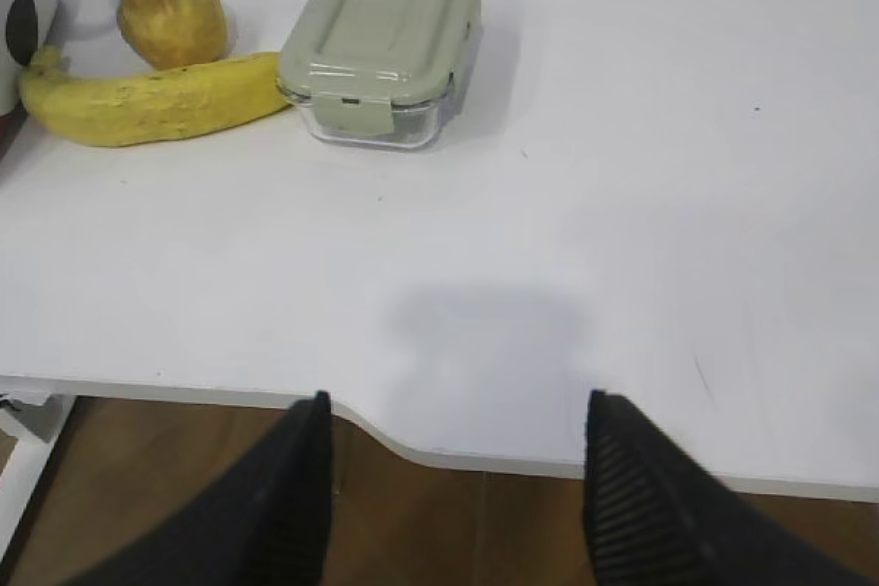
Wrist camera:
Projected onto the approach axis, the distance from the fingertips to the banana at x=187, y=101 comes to 0.356 m.
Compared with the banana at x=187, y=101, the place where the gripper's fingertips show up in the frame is lower.
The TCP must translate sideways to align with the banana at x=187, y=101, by 0.157 m to the left.
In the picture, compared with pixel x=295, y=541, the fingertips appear higher.
